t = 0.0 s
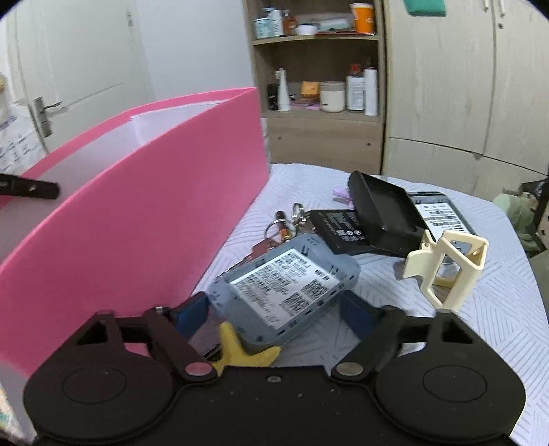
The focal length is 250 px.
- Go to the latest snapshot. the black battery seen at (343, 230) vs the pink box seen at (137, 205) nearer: The pink box
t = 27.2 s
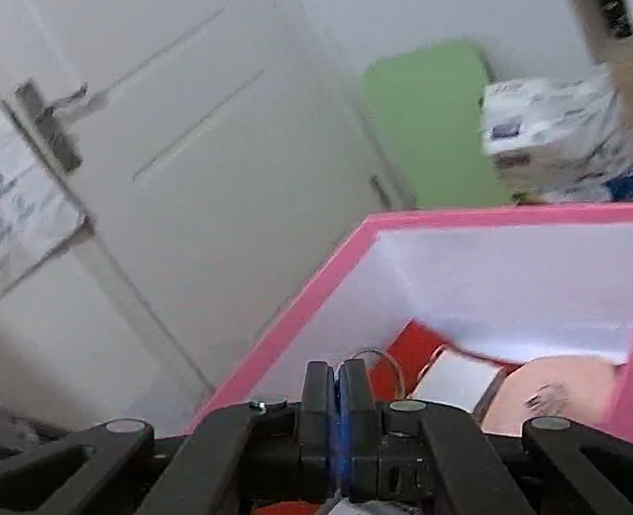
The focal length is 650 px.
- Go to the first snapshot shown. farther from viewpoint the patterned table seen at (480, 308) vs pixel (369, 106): Pixel (369, 106)
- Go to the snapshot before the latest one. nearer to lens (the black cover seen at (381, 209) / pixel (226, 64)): The black cover seen at (381, 209)
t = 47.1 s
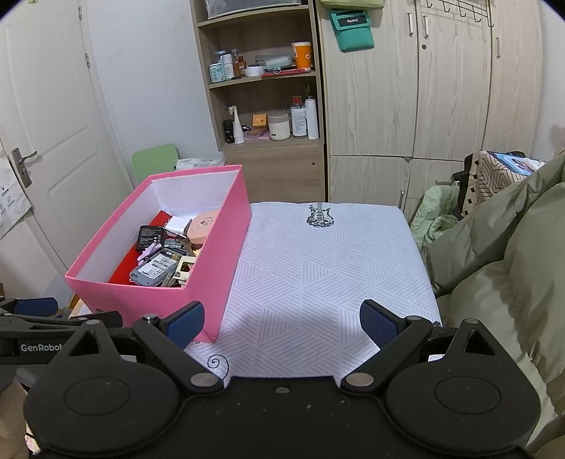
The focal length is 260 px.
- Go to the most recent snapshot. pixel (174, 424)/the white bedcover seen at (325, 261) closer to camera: Pixel (174, 424)
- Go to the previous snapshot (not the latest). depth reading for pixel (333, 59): 1766 mm
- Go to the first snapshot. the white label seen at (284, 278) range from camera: 170 mm
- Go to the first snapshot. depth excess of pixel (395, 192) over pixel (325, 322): 71 mm
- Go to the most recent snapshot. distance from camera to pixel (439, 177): 1055 mm
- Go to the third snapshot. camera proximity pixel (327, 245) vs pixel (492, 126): Pixel (327, 245)
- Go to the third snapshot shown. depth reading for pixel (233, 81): 967 mm
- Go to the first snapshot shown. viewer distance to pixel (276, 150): 1034 mm
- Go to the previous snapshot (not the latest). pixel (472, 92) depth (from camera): 1537 mm
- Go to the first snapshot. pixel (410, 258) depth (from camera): 147 mm
